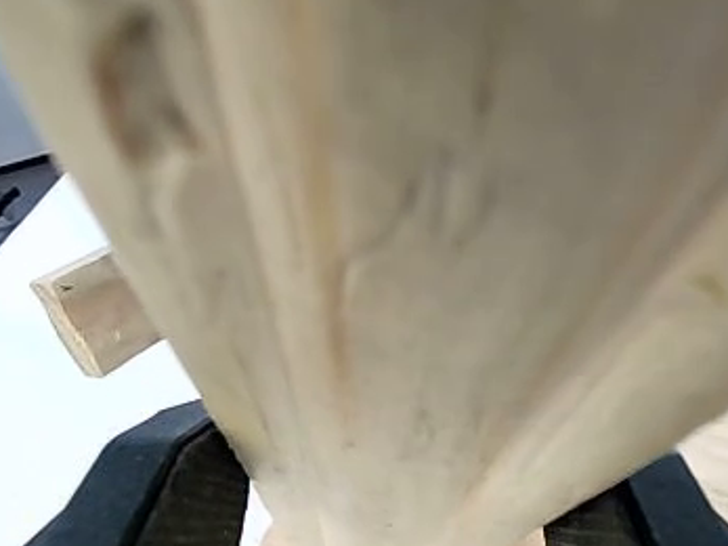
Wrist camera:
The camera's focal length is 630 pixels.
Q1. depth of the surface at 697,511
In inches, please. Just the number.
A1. 2.5

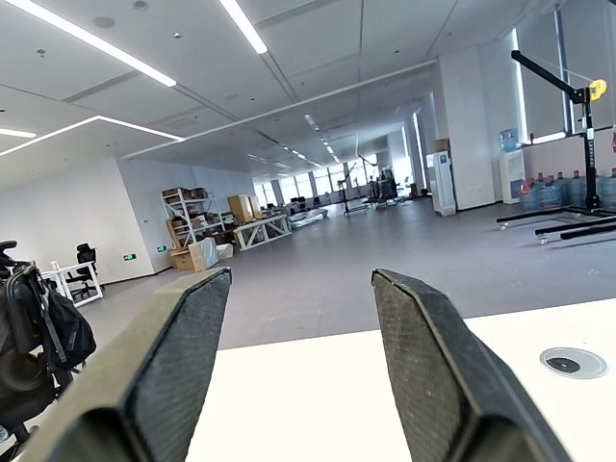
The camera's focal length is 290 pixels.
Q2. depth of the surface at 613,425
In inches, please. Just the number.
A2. 9.1

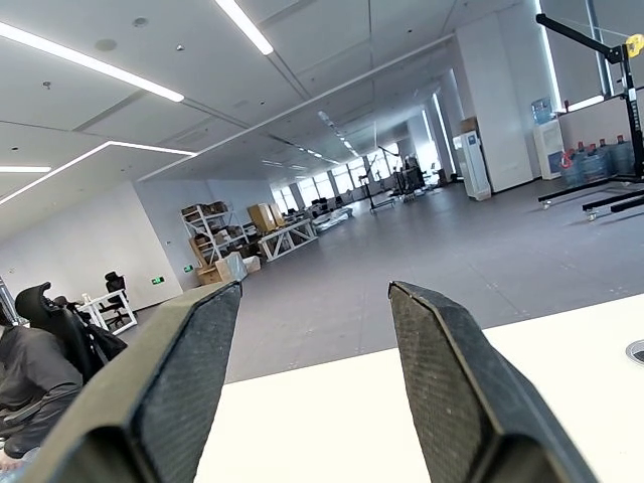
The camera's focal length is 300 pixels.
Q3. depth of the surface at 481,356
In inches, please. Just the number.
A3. 2.4

